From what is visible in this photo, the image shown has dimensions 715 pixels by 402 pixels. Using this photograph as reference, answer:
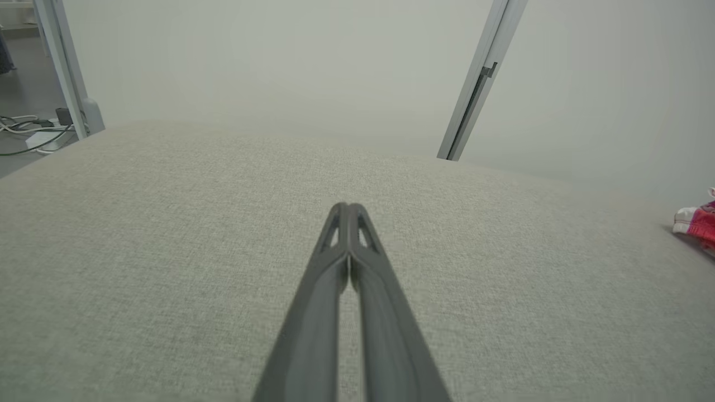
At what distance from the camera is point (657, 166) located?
2.419ft

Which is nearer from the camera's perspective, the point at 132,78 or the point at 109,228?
the point at 109,228

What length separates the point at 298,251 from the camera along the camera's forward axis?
0.728 feet

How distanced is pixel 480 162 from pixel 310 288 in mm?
793

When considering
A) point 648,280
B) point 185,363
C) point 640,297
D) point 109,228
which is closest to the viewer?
point 185,363

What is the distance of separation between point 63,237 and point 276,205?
162mm

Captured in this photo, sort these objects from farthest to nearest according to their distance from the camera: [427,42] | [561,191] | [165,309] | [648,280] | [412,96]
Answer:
[412,96], [427,42], [561,191], [648,280], [165,309]

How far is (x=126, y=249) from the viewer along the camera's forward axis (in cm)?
19.8

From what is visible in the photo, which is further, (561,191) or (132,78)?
(132,78)

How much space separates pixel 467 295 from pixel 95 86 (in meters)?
0.999

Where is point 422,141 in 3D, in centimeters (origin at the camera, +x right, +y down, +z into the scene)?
(18.0, -14.2, 73.7)

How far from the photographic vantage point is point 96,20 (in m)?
0.612

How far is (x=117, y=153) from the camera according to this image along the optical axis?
1.028 ft

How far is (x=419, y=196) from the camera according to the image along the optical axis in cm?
32.2

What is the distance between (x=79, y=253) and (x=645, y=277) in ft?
1.636

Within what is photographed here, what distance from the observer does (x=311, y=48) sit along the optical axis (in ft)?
2.068

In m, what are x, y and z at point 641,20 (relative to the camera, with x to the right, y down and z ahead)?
(0.629, -0.384, 0.556)

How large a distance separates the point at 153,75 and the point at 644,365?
0.979 metres

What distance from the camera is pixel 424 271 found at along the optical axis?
22.5 centimetres

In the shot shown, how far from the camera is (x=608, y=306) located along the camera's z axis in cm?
22.3

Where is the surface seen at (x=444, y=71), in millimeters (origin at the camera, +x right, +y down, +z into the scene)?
(211, -291, 643)

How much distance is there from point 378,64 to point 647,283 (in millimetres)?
600

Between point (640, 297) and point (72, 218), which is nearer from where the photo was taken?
point (72, 218)
